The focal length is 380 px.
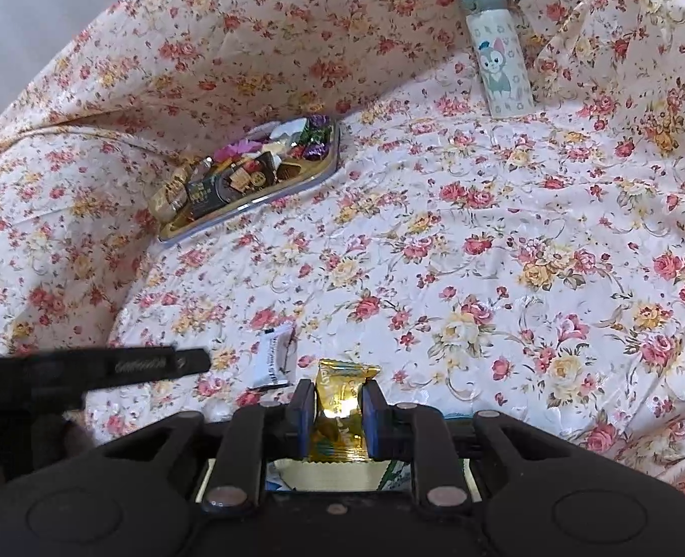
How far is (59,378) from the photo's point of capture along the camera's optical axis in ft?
0.39

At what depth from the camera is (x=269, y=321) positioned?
36.7cm

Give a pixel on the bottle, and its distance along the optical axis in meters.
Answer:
(496,51), 0.394 meters

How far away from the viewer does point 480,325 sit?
273 millimetres

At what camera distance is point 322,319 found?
342 mm

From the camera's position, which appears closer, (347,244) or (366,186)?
(347,244)

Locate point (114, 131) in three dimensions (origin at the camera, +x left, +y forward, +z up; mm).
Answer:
(414, 557, 273)

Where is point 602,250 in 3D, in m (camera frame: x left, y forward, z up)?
(-0.219, 0.263, 0.026)

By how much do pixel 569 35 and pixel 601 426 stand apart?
17.81 inches

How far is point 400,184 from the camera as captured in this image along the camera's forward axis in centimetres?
43.1

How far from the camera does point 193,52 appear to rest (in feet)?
1.51

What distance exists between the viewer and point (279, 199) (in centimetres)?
48.4

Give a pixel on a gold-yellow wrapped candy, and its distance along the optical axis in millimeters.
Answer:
[341,394], 130 millimeters

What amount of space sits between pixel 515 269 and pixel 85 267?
57.3cm

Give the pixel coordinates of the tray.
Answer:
[249, 205]

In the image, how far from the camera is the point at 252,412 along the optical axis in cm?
8.7

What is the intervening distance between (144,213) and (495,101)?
58.5cm

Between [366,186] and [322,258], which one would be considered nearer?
[322,258]

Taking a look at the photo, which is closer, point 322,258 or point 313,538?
point 313,538

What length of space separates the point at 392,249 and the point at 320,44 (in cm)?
34.5
